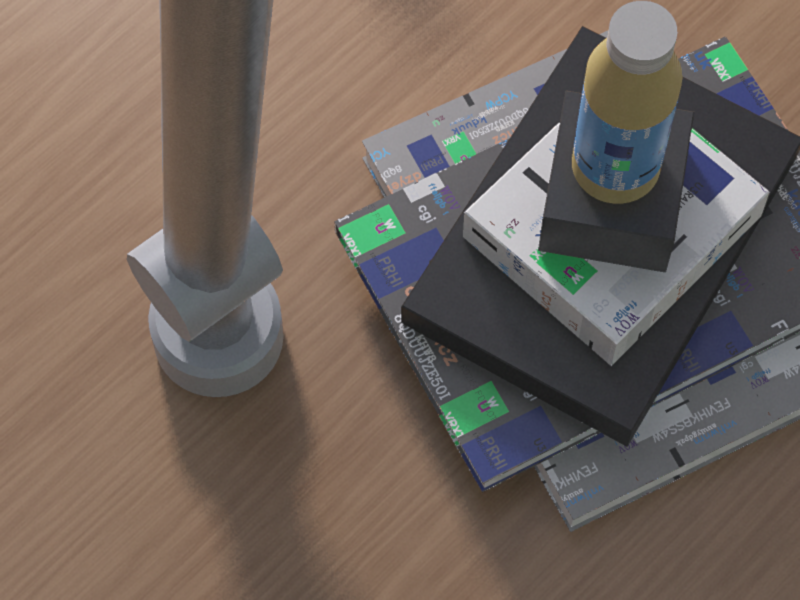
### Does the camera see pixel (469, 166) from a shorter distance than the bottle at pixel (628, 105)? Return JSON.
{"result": false}

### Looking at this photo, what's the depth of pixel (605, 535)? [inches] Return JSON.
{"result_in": 46.0}

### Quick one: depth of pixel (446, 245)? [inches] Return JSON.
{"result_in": 45.9}

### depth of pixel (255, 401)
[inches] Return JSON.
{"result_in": 47.1}

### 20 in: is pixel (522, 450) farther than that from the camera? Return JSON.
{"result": true}

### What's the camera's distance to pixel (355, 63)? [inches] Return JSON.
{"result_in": 50.3}

